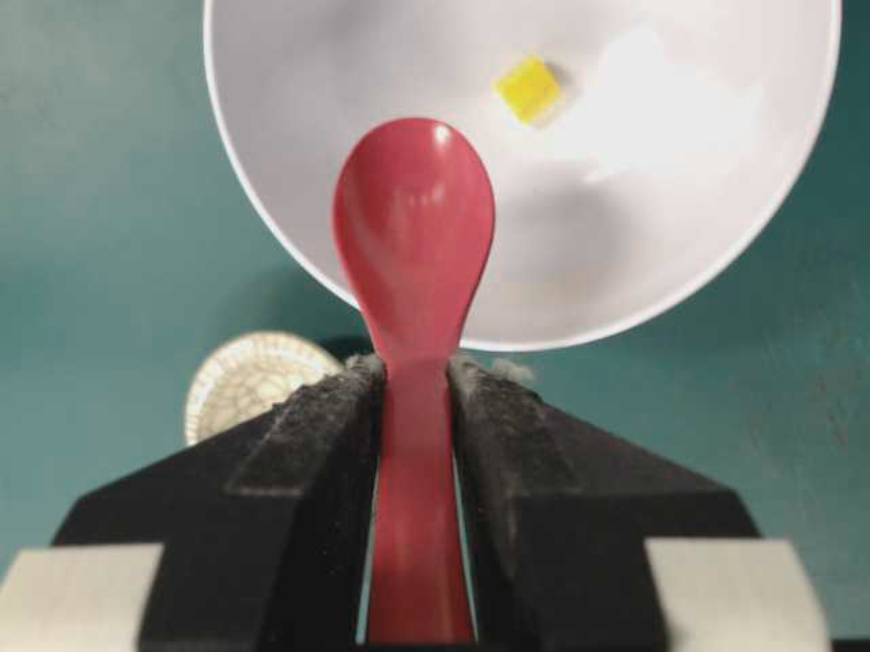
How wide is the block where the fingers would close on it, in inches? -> About 0.6 in.
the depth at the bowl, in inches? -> About 10.0 in.
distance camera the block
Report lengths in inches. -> About 10.6 in.
